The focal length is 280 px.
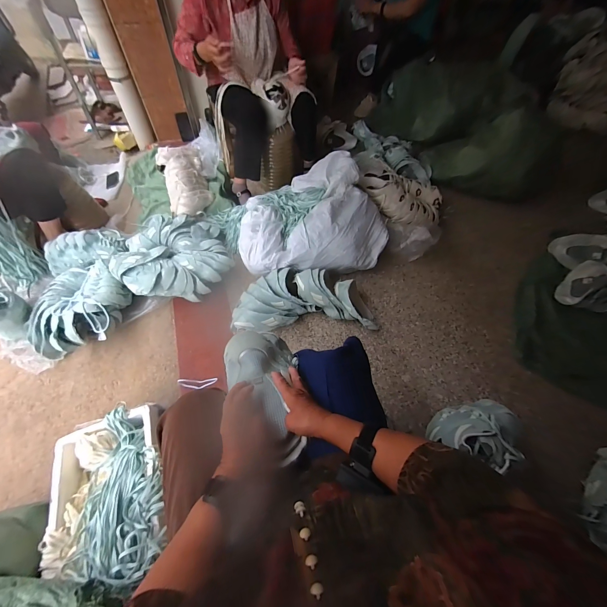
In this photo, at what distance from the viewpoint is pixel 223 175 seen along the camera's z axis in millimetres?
1528

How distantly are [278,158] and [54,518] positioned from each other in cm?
149.9

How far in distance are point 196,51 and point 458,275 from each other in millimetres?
1451

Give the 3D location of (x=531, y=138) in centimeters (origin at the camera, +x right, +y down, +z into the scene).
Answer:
(102.4, -74.2, 126.1)

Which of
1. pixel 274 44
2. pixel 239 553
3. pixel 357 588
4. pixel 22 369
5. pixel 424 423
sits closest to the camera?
pixel 357 588

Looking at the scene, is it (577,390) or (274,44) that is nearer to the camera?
(577,390)

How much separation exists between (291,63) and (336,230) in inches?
31.94

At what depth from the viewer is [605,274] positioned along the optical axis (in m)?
1.147

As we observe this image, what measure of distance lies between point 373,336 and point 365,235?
1.309 ft

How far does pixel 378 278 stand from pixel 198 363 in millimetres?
803

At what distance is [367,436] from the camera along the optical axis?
1.360 ft

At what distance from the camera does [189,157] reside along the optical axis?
1.476 meters

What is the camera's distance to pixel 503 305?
1160 mm

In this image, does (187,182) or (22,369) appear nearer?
(22,369)

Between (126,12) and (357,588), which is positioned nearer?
(357,588)

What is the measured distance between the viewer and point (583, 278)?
1.206 m

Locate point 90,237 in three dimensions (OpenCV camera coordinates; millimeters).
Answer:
(-890, -278, 1173)

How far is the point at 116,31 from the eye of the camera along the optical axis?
1.409m

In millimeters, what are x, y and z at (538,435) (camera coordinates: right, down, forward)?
(762, 429, 908)

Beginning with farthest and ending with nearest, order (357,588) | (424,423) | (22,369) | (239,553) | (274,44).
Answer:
(274,44) → (22,369) → (424,423) → (239,553) → (357,588)

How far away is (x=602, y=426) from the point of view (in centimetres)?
90.4

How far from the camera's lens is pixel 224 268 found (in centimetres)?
110.5

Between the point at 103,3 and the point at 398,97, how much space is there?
1663 mm
